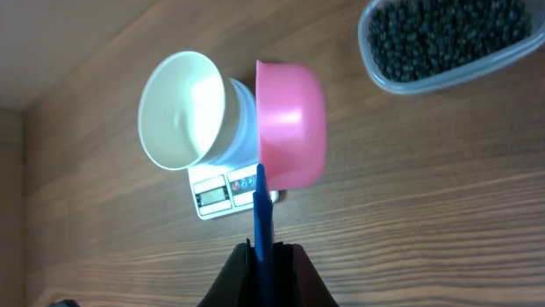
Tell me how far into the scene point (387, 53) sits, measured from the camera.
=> 29.4 cm.
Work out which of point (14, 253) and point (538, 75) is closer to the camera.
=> Point (538, 75).
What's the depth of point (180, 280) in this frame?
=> 50.4 cm.
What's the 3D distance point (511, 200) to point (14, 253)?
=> 111.1 cm.
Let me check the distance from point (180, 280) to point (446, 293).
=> 41.1 cm.
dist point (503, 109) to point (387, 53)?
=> 13.7 cm.
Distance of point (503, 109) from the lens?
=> 29.9 cm.
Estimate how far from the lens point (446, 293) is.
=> 31.0 cm.
